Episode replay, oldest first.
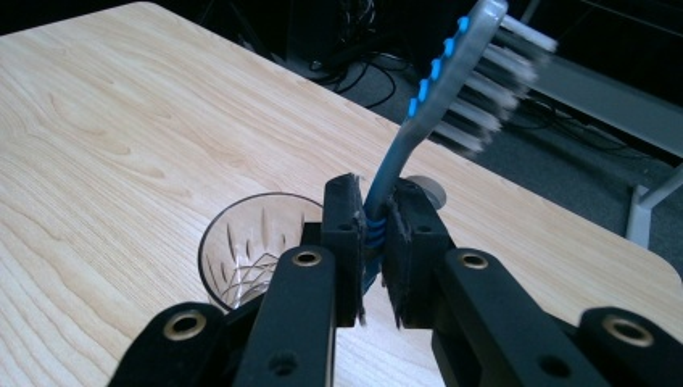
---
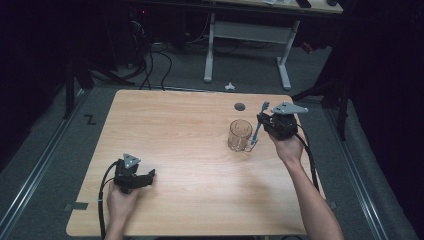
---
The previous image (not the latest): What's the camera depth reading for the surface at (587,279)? 31.7 centimetres.
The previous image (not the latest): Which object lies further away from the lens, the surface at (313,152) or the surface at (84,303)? The surface at (313,152).
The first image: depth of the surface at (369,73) 180.4 centimetres.
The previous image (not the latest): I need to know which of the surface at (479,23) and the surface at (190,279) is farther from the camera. The surface at (190,279).
